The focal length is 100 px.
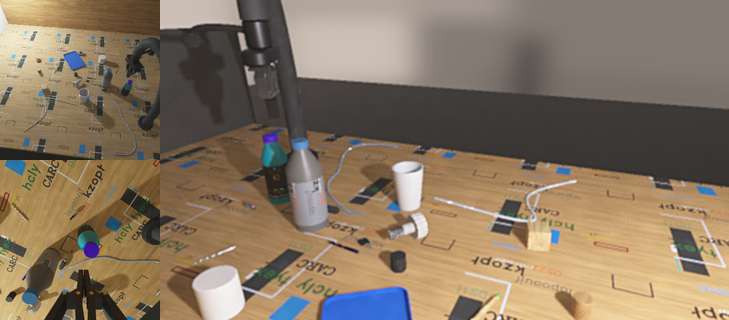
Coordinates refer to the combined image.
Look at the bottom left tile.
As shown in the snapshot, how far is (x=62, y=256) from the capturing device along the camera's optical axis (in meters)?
0.373

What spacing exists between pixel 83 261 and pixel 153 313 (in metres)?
1.660

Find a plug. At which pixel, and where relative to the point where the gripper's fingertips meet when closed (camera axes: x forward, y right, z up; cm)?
[62,264], offset (19.8, -6.6, -3.0)

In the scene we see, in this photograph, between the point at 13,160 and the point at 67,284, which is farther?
the point at 67,284

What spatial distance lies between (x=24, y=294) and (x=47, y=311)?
335mm

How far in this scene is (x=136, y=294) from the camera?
0.439 metres

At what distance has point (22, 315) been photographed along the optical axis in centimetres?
45.8

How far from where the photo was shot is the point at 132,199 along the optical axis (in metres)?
0.319

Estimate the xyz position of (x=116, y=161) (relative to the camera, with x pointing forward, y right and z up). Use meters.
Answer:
(0.286, 0.101, 0.217)

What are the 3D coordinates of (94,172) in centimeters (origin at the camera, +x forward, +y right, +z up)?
(29.3, 4.2, 19.1)

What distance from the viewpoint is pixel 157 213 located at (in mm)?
335

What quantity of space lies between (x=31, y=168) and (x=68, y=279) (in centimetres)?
38.0

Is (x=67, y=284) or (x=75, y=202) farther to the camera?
(x=67, y=284)

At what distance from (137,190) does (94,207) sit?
0.444 ft

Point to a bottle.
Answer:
(88, 240)

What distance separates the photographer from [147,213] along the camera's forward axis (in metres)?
0.334

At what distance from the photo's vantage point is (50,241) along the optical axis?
0.354 meters

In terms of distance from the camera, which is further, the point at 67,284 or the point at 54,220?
the point at 67,284

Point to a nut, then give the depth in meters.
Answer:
(70,252), 0.365 meters

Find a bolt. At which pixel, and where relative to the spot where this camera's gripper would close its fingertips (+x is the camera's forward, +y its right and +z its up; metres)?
[74,214], offset (0.153, -0.022, 0.133)

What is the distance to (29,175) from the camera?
291 mm
